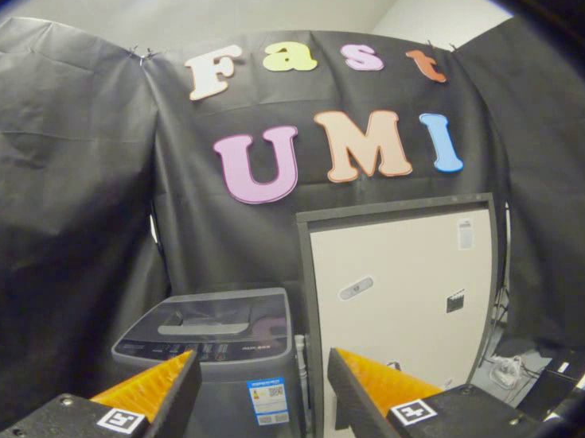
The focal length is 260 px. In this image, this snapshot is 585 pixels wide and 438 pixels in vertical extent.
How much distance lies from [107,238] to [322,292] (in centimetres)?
59.5

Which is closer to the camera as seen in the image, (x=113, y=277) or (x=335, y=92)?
(x=113, y=277)

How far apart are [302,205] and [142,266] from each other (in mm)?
559

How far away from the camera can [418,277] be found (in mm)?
362

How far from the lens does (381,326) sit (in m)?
0.355

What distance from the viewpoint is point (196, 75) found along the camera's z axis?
81.2cm

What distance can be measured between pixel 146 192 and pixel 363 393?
34.68 inches

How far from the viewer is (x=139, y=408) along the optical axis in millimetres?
63

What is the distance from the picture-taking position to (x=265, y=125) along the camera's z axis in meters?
0.842

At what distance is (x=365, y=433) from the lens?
6.5cm

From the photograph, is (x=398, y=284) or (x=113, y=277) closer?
(x=398, y=284)

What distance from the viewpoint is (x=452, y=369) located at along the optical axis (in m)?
0.364

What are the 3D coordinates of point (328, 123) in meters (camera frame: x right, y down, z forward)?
(0.129, -0.380, 0.843)

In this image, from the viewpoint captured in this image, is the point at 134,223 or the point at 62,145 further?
the point at 134,223

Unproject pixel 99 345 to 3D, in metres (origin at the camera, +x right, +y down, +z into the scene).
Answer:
(-0.495, 0.364, 0.459)

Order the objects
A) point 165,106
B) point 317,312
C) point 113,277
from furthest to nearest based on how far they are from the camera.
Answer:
point 165,106, point 113,277, point 317,312

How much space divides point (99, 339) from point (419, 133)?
1286mm

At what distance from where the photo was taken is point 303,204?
837 millimetres

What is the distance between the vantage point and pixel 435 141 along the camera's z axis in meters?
0.867

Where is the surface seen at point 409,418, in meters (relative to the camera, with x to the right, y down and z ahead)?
(0.044, 0.075, 0.056)

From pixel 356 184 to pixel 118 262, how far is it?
0.782 meters

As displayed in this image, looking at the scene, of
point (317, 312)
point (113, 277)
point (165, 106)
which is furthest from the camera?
point (165, 106)

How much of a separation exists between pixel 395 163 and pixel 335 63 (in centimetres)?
52.6
